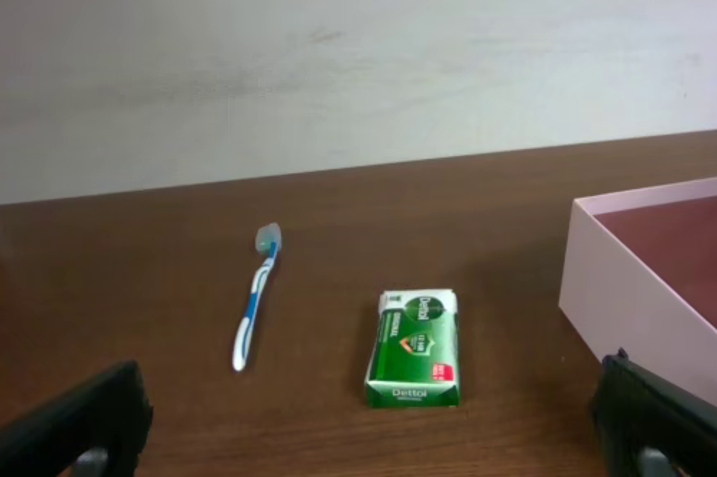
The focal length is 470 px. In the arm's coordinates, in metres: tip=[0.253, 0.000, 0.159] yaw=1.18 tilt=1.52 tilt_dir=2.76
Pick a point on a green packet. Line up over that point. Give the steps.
Green packet: at (412, 371)
Going straight down, the gripper lands: below the image
Gap right in the image ≈ 0.009 m
Gap up in the image ≈ 0.133 m
Image right, in the arm's axes = (cos(yaw), sin(yaw)) = (cos(1.18), sin(1.18)) = (0.381, 0.925)
Image up, in the arm's axes = (-sin(yaw), cos(yaw)) = (-0.925, 0.381)
Move = gap right · image right + gap up · image up = 0.009 · (0.381, 0.925) + 0.133 · (-0.925, 0.381) = (-0.120, 0.059) m
New position = tip + move = (0.253, 0.000) + (-0.120, 0.059) = (0.133, 0.059) m
Distance to move = √((-0.120)² + 0.059²) = 0.134 m
Lined up to begin with (within 0.02 m)? 0.134 ≥ 0.02, so no
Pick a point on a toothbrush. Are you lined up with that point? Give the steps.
Toothbrush: at (268, 241)
Going straight down, the gripper lands: below the image
Gap right in the image ≈ -0.122 m
Gap up in the image ≈ 0.325 m
Image right, in the arm's axes = (cos(yaw), sin(yaw)) = (cos(1.18), sin(1.18)) = (0.381, 0.925)
Image up, in the arm's axes = (-sin(yaw), cos(yaw)) = (-0.925, 0.381)
Move = gap right · image right + gap up · image up = -0.122 · (0.381, 0.925) + 0.325 · (-0.925, 0.381) = (-0.347, 0.011) m
New position = tip + move = (0.253, 0.000) + (-0.347, 0.011) = (-0.094, 0.011) m
Distance to move = √((-0.347)² + 0.011²) = 0.347 m
Lined up (within 0.02 m)? 0.347 ≥ 0.02, so no
